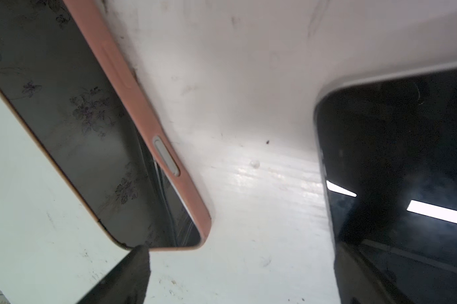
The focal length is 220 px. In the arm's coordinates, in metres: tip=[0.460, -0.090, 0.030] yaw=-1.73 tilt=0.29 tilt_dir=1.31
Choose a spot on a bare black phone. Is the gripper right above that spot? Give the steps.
Bare black phone: at (446, 158)
Spot straight below the gripper: (255, 219)
Error right in the picture ≈ 0.060 m
Error up in the picture ≈ 0.050 m
Picture right, in the arm's axes = (cos(yaw), sin(yaw)) = (cos(-1.73), sin(-1.73)) = (-0.159, -0.987)
Picture up, in the arm's axes = (-sin(yaw), cos(yaw)) = (0.987, -0.159)
Move = error right * picture right + error up * picture up = 0.060 * (-0.159, -0.987) + 0.050 * (0.987, -0.159) = (0.040, -0.067) m
New position = tip + move = (0.460, -0.090) + (0.040, -0.067) = (0.500, -0.157) m
Length of the move = sqrt(0.040^2 + (-0.067)^2) = 0.078 m
Lined up (within 0.02 m)? 0.078 >= 0.02, so no
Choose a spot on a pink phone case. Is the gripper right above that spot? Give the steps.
Pink phone case: at (67, 89)
Spot straight below the gripper: (255, 219)
Error right in the picture ≈ -0.083 m
Error up in the picture ≈ 0.060 m
Picture right, in the arm's axes = (cos(yaw), sin(yaw)) = (cos(-1.73), sin(-1.73)) = (-0.159, -0.987)
Picture up, in the arm's axes = (-sin(yaw), cos(yaw)) = (0.987, -0.159)
Move = error right * picture right + error up * picture up = -0.083 * (-0.159, -0.987) + 0.060 * (0.987, -0.159) = (0.072, 0.072) m
New position = tip + move = (0.460, -0.090) + (0.072, 0.072) = (0.532, -0.018) m
Length of the move = sqrt(0.072^2 + 0.072^2) = 0.102 m
Lined up (within 0.02 m)? 0.102 >= 0.02, so no
